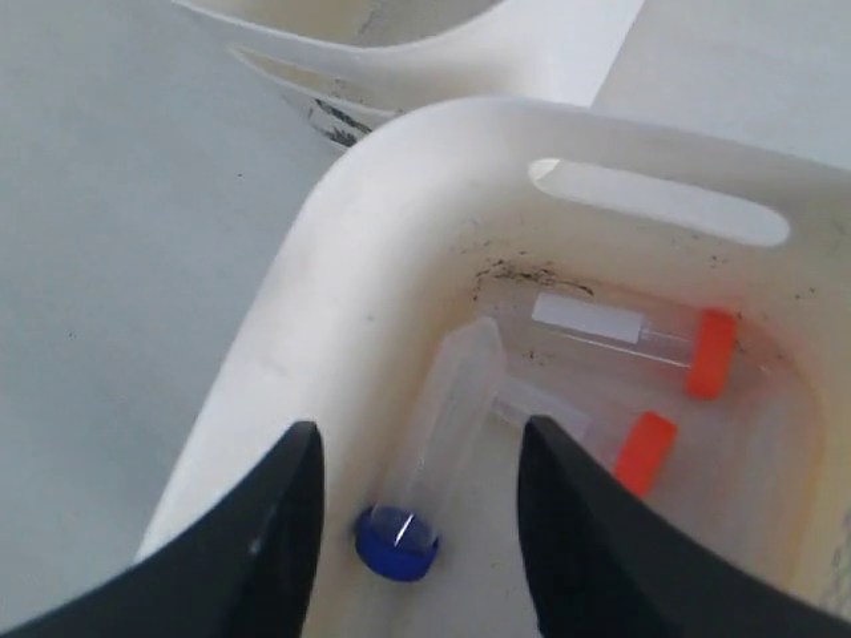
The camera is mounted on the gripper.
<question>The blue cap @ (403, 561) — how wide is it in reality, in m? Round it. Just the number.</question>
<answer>0.04</answer>
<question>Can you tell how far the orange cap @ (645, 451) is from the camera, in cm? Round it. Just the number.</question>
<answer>26</answer>
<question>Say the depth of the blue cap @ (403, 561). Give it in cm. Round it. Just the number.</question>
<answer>28</answer>
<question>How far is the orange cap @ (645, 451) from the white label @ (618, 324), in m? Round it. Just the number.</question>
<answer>0.06</answer>
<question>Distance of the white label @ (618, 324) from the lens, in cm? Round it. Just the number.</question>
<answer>29</answer>
